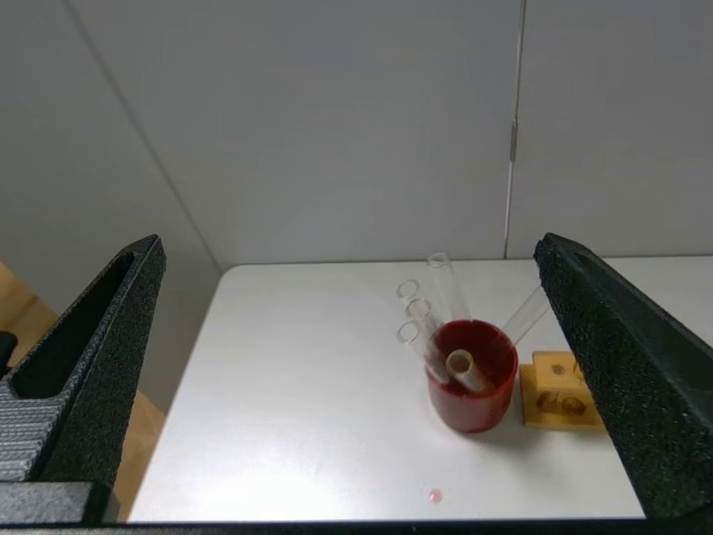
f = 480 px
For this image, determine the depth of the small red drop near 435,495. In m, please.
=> about 0.452 m
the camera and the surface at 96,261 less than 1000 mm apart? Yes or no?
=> yes
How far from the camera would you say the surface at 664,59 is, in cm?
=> about 41.4 cm
